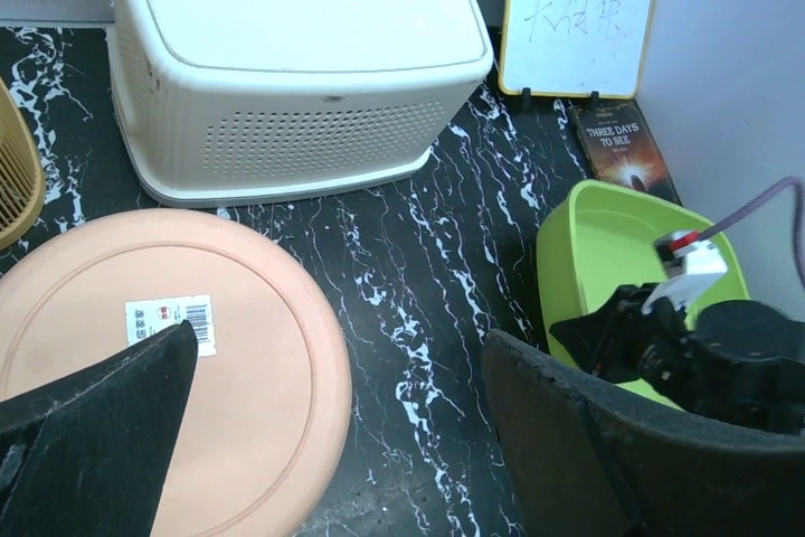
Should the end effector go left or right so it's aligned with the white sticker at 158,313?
left
